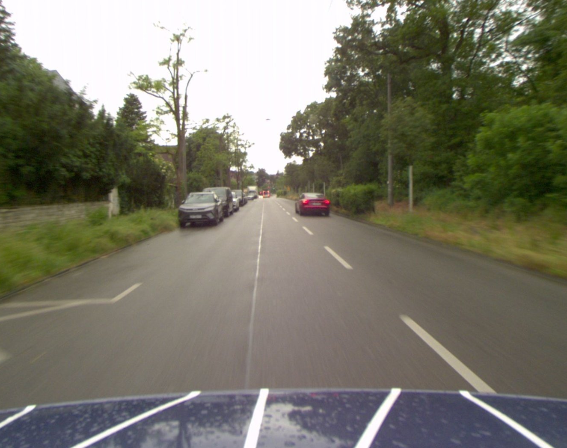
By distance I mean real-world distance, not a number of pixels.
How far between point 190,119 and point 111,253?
16604mm

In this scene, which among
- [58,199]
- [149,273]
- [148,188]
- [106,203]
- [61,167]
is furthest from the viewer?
[148,188]

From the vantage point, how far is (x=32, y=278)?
7207 mm

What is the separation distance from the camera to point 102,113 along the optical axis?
61.2ft

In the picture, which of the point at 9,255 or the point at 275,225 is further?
the point at 275,225

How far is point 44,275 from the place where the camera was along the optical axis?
7589 mm

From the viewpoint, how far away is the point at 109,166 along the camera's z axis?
18352 millimetres

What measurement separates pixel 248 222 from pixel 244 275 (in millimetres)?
12975

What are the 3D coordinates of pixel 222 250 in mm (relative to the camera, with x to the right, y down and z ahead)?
(-1800, 745, 11302)

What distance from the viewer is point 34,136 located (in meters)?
12.1

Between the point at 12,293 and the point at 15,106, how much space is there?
9129 mm

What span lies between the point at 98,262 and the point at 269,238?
553 cm

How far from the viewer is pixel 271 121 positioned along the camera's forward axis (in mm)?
31518

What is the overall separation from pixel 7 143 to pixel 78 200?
6510mm

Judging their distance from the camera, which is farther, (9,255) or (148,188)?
(148,188)

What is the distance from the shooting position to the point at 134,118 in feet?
189

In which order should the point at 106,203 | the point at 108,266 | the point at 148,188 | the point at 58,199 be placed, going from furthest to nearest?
the point at 148,188 > the point at 106,203 > the point at 58,199 > the point at 108,266

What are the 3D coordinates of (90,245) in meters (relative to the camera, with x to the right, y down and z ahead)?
(-5.13, 0.57, 10.11)

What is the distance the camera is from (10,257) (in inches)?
269

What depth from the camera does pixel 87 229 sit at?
10.3 meters

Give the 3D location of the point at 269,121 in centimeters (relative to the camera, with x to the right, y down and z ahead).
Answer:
(-127, -844, 3151)

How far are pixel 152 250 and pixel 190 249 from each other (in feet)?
3.86

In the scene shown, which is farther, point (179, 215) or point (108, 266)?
point (179, 215)
